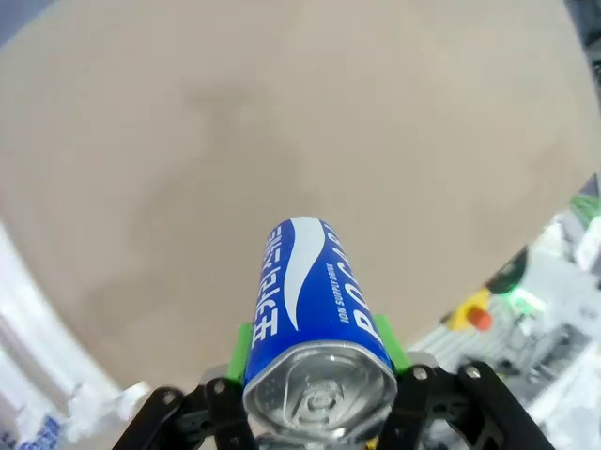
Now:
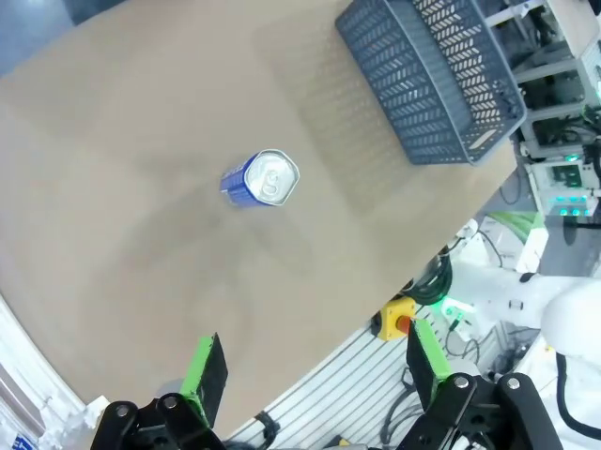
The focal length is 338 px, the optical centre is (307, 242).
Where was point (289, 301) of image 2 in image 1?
hidden
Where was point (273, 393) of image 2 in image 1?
hidden
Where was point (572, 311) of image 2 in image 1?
out of view
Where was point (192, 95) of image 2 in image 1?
[227, 40]
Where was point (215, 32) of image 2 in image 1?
out of view
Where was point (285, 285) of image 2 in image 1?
hidden
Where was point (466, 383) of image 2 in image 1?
on the gripper
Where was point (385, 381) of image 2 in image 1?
hidden
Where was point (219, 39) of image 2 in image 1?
out of view
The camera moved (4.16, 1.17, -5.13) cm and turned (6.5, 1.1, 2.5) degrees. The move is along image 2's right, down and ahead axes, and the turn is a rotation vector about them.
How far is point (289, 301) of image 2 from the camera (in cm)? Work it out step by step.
In image 1: hidden, so can't triangulate
Estimated depth ≈ 42.8 cm
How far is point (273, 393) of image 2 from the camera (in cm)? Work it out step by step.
In image 1: hidden, so can't triangulate
Estimated depth ≈ 44.0 cm
